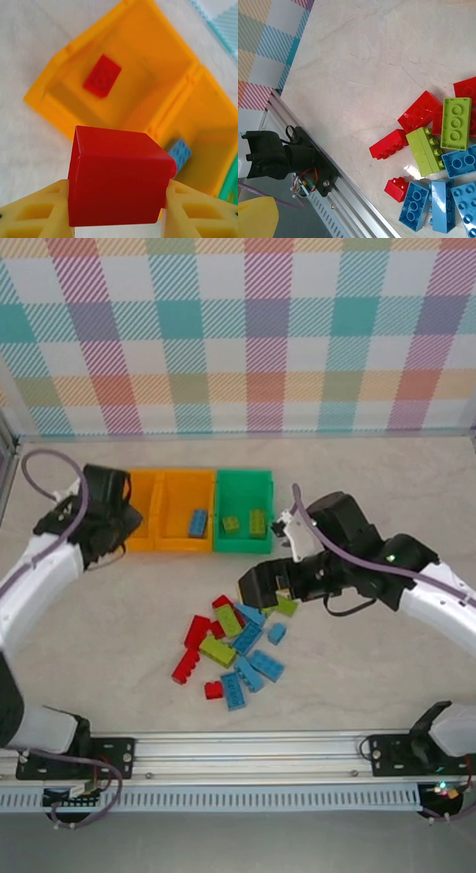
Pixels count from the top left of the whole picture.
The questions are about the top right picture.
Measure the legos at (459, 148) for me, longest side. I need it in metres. 0.065
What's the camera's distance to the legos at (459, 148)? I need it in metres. 0.258
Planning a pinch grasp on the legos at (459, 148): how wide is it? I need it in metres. 0.034
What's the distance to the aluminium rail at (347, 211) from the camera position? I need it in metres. 0.411
